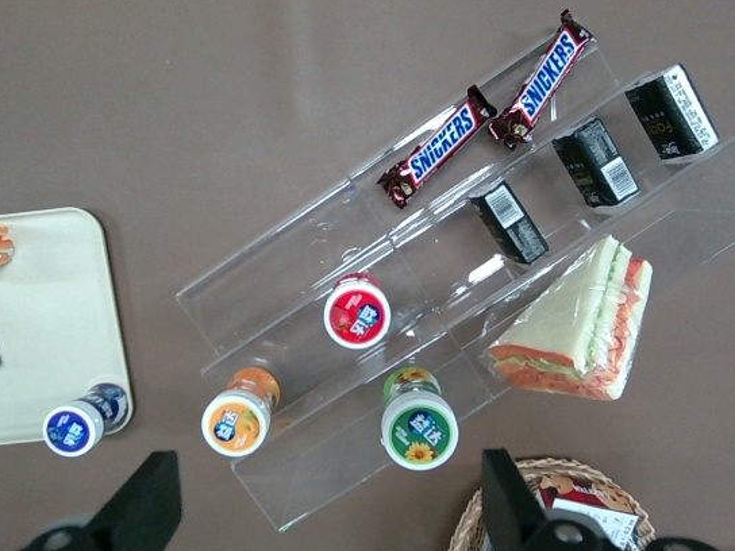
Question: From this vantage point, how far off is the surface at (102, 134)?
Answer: Depth: 576 mm.

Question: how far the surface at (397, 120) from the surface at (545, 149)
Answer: Approximately 164 mm.

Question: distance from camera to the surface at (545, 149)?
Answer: The surface at (545, 149) sits about 568 mm away.

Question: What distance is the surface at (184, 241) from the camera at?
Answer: 591 mm or so.

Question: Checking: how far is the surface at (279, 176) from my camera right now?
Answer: 580 mm, roughly.

